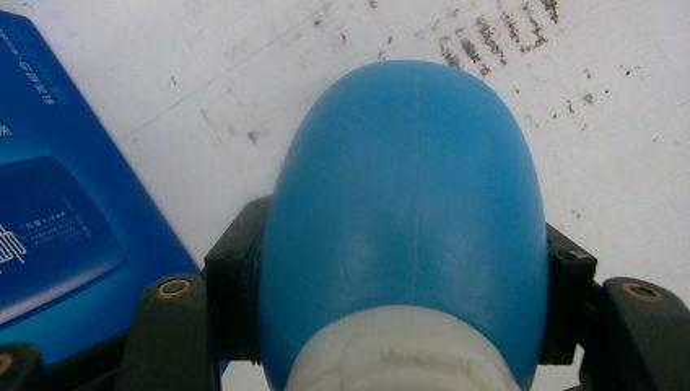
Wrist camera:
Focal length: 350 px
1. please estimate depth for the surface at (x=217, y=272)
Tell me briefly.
Close to 7.3 centimetres.
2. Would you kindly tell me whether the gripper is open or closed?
Closed around a blue object
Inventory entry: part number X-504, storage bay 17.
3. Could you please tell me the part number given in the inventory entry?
X-504
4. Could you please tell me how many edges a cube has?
A cube has twelve edges.
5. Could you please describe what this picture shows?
A smooth, rounded blue object with a white part at its near end sits between black gripper fingers, above a white surface with dark smudges and a dark blue printed package at the left.
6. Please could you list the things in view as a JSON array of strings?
["rounded blue object with a white end", "black gripper fingers", "dark blue printed package", "white surface with dark smudges"]
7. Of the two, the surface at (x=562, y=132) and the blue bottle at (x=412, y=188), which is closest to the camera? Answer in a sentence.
The blue bottle at (x=412, y=188) sits closer.
